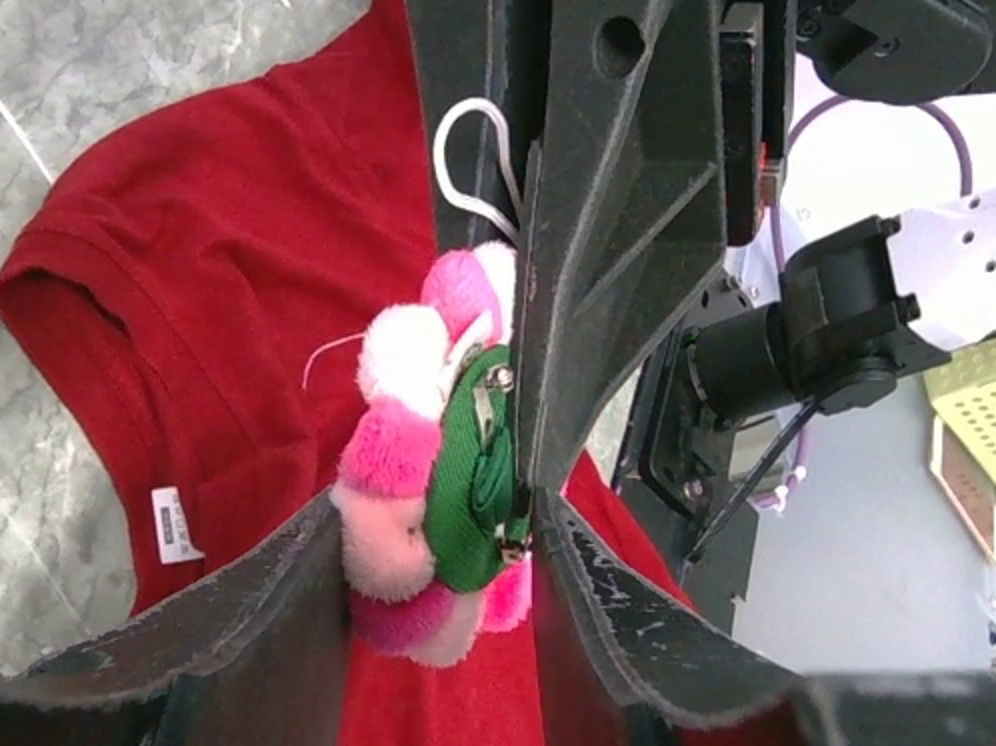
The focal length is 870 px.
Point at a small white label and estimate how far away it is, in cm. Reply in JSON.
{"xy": [179, 551], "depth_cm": 28.6}
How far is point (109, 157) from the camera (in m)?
0.31
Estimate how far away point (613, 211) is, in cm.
16.2
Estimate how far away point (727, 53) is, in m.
0.16
